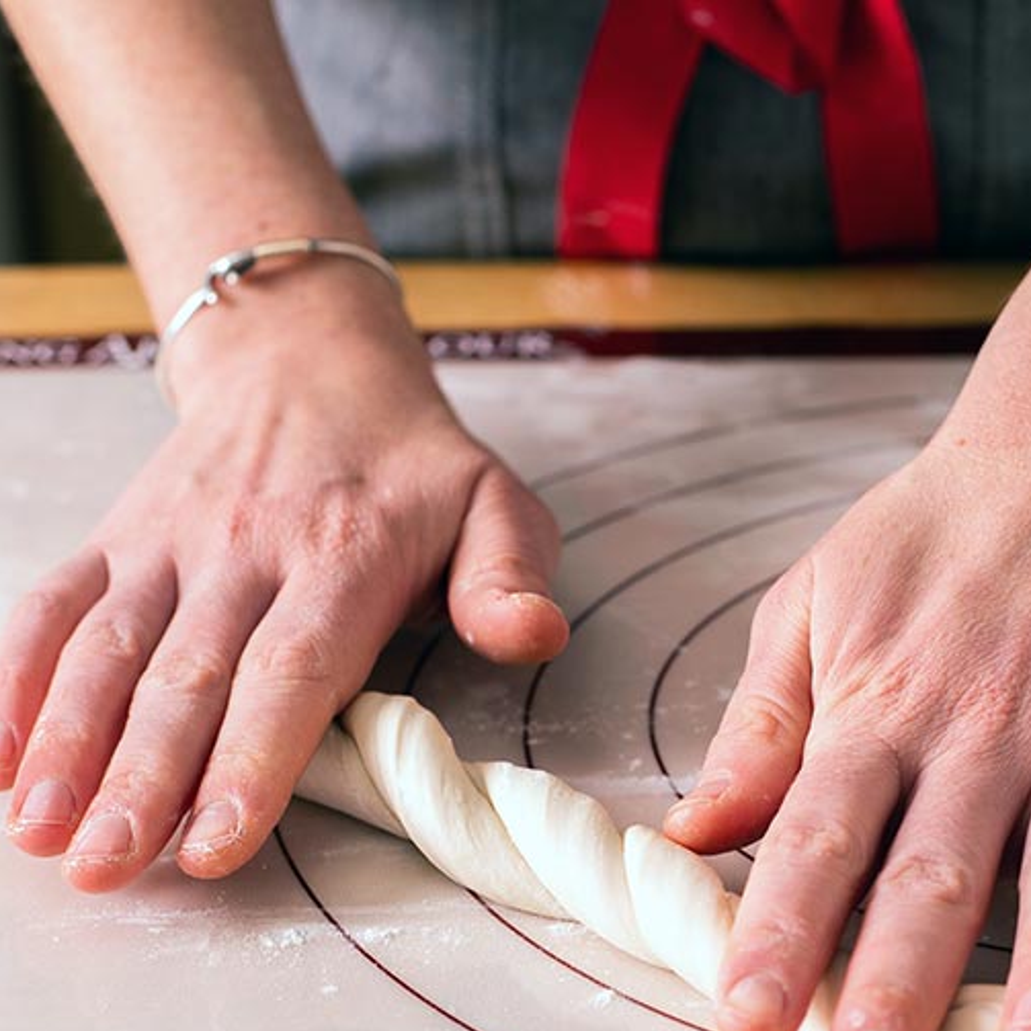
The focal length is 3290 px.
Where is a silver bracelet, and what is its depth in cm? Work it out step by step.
Position in the image: (242, 269)
Endpoints: (160, 328), (353, 238)
Span in pixels = sqrt((353 - 160)**2 + (328 - 238)**2) = 213 px
Real span ~ 4.4 cm
Depth = focal length * real span / span in pixels = 3290 * 4.4 / 213 = 68.0 cm
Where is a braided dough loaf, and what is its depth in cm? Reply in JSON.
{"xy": [697, 915], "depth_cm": 53.4}
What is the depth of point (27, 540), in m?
0.696
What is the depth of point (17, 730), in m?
0.584
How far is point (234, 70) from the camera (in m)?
0.705
